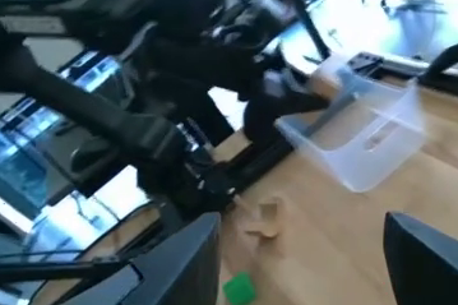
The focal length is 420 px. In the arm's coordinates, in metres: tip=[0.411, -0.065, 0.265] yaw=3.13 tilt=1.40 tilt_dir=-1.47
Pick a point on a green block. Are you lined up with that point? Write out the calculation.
Green block: pixel (239, 289)
Where the gripper would land if lowered vertically: below the image
Gap right in the image ~ -0.200 m
Gap up in the image ~ 0.243 m
Image right, in the arm's axes = (cos(yaw), sin(yaw)) = (cos(3.13), sin(3.13)) = (-1.000, 0.012)
Image up, in the arm's axes = (-sin(yaw), cos(yaw)) = (-0.012, -1.000)
Move = gap right * image right + gap up * image up = -0.200 * (-1.000, 0.012) + 0.243 * (-0.012, -1.000) = (0.197, -0.245) m
New position = tip + move = (0.411, -0.065) + (0.197, -0.245) = (0.608, -0.310) m
Length of the move = sqrt(0.197**2 + (-0.245)**2) = 0.314 m
Lined up (within 0.02 m)? 0.314 >= 0.02, so no
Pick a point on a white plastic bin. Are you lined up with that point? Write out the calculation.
White plastic bin: pixel (364, 137)
Where the gripper would land if lowered vertically: below the image
Gap right in the image ~ 0.002 m
Gap up in the image ~ 0.323 m
Image right, in the arm's axes = (cos(yaw), sin(yaw)) = (cos(3.13), sin(3.13)) = (-1.000, 0.012)
Image up, in the arm's axes = (-sin(yaw), cos(yaw)) = (-0.012, -1.000)
Move = gap right * image right + gap up * image up = 0.002 * (-1.000, 0.012) + 0.323 * (-0.012, -1.000) = (-0.006, -0.323) m
New position = tip + move = (0.411, -0.065) + (-0.006, -0.323) = (0.405, -0.388) m
Length of the move = sqrt((-0.006)**2 + (-0.323)**2) = 0.323 m
Lined up (within 0.02 m)? 0.323 >= 0.02, so no
